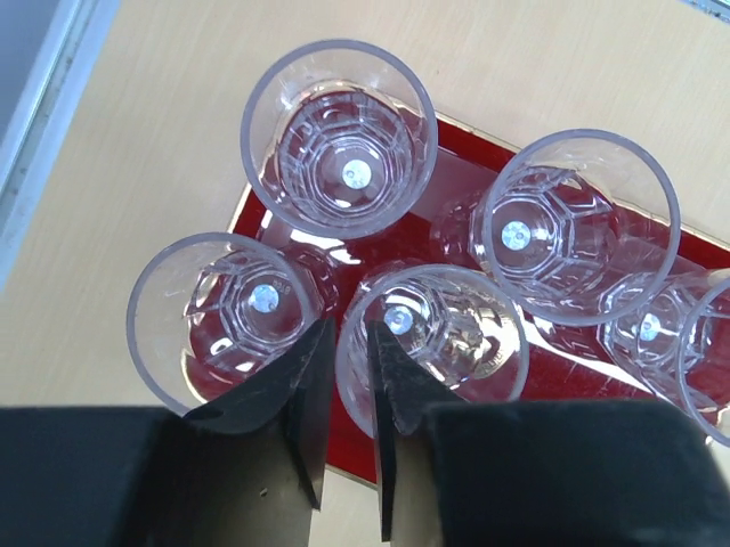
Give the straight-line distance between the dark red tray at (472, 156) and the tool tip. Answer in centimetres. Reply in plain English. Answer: The distance separating the dark red tray from the fingertips is 11.2 cm.
